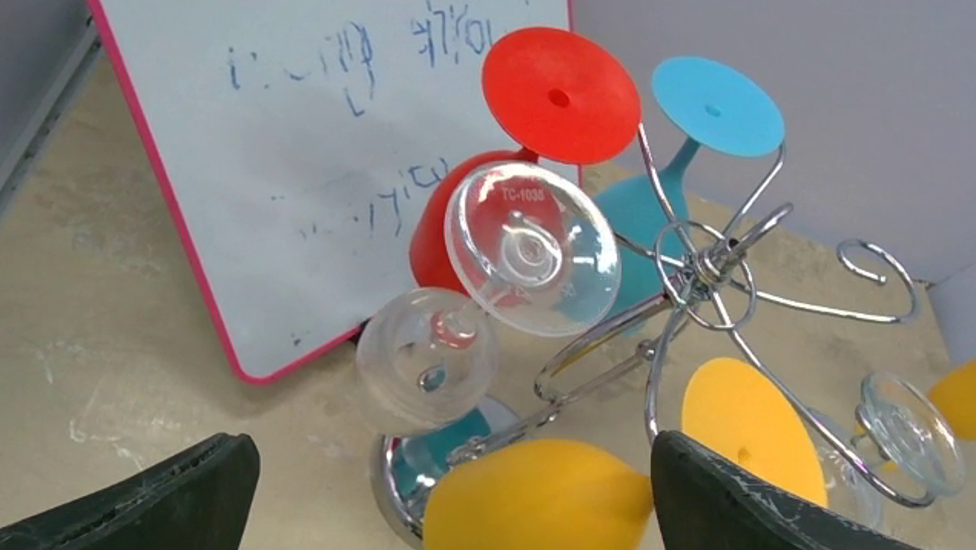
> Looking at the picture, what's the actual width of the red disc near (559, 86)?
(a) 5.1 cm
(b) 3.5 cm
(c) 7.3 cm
(c) 7.3 cm
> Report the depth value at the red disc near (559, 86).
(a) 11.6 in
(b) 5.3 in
(a) 11.6 in
